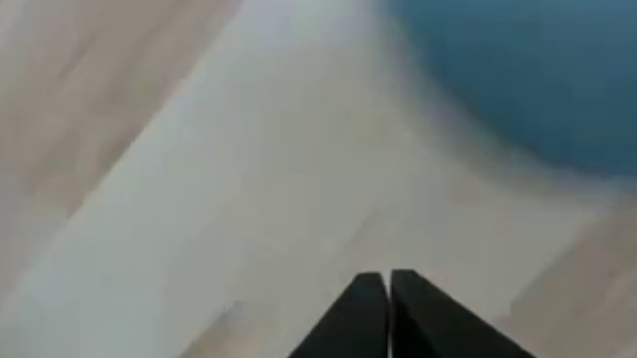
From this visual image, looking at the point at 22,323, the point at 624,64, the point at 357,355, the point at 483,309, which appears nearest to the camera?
the point at 357,355

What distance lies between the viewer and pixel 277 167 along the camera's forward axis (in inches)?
5.97

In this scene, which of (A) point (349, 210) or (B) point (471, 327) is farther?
(A) point (349, 210)

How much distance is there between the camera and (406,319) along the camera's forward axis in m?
0.09

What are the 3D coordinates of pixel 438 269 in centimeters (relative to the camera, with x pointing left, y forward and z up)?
(-2.9, 15.3, -2.2)

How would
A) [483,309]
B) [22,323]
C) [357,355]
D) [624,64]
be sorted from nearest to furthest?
1. [357,355]
2. [624,64]
3. [483,309]
4. [22,323]

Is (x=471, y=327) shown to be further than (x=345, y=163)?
No

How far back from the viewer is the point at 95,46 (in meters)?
0.15

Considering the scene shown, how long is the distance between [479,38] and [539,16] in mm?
13

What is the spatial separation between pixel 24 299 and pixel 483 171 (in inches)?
4.91

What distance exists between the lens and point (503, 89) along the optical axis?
0.456ft

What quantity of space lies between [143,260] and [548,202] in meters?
0.10

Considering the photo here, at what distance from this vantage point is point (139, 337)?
0.17 meters

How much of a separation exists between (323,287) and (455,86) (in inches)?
2.30

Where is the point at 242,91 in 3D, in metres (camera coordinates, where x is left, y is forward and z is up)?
(0.017, 0.148, 0.020)

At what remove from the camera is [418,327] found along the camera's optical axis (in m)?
0.08

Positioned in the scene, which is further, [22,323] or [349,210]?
[22,323]

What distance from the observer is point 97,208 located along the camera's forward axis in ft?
0.53

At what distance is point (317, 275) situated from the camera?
0.518ft

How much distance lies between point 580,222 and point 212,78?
90mm

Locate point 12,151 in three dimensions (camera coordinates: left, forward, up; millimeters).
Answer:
(76, 161, 7)

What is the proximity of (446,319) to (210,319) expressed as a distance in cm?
9.5

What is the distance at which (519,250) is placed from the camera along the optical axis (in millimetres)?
149
